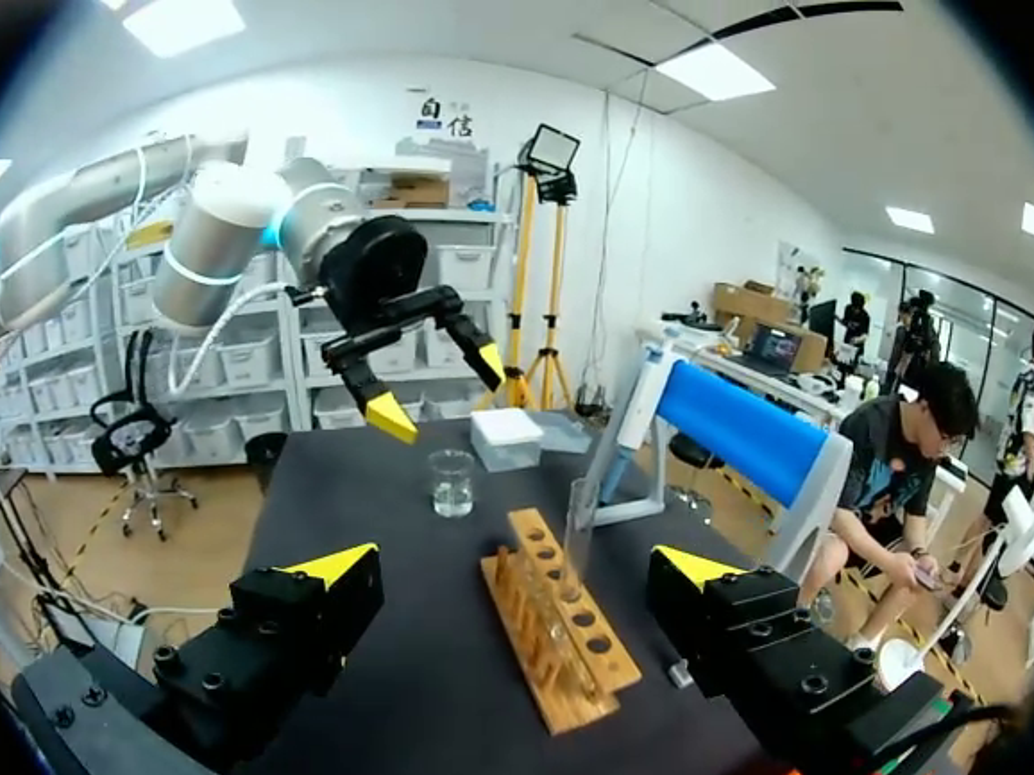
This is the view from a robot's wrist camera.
how wide is the white box located at (464, 264), more than 0.16 metres?
1. Yes 2. No
1. Yes
Depth to the white box located at (464, 264), please.
1. 1.8 metres 2. 1.1 metres
1. 1.8 metres
